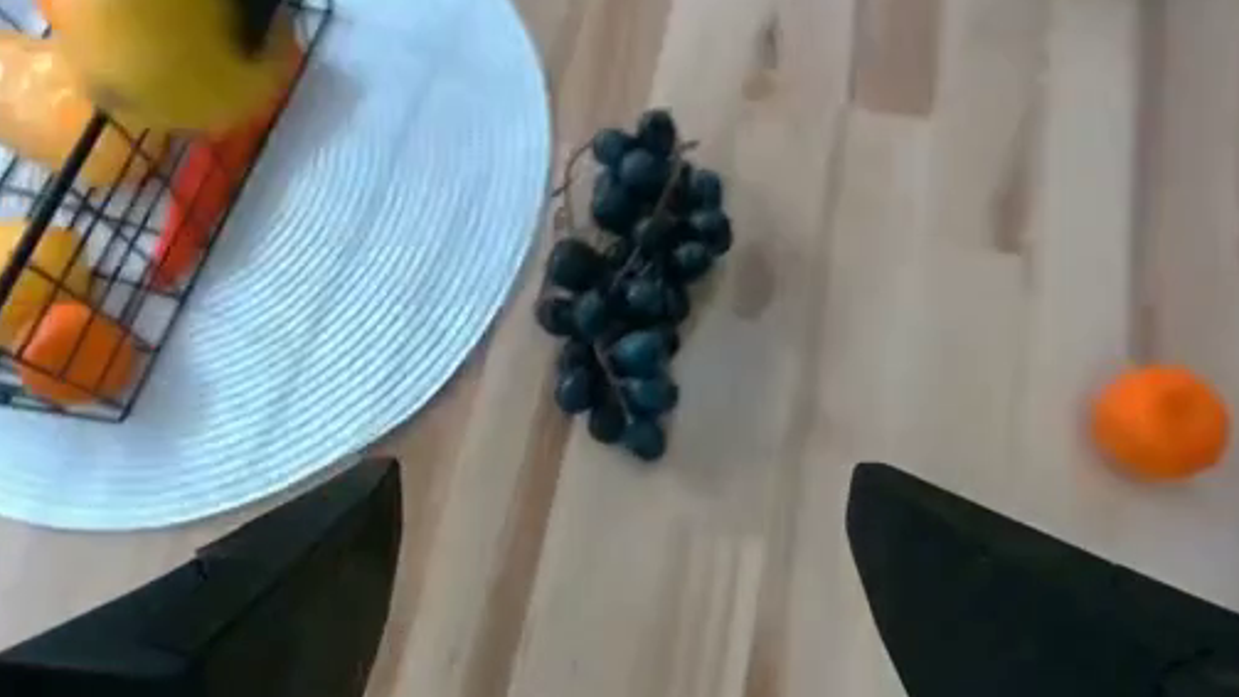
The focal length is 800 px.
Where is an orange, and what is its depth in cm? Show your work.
Pixel: (1158, 417)
Edges: (1160, 368), (1160, 479)
Span in the image = 479 - 368 = 111 px
Physical span ~ 4.2 cm
Distance from the camera = focal length * physical span / span in the image = 800 * 4.2 / 111 = 30.3 cm
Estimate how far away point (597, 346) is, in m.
0.332
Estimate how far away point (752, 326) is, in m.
0.354
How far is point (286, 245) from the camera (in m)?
0.387
